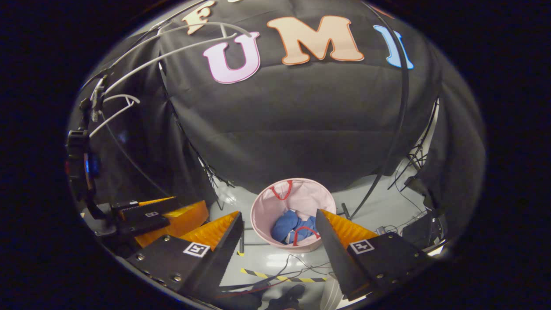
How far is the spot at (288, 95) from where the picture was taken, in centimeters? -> 58.3 centimeters
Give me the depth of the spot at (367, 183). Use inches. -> 41.5 inches
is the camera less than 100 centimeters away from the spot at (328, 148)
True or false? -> True
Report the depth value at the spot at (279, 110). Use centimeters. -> 64.2 centimeters
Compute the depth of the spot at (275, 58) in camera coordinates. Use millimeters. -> 473 millimeters
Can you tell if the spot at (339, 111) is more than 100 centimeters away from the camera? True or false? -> False
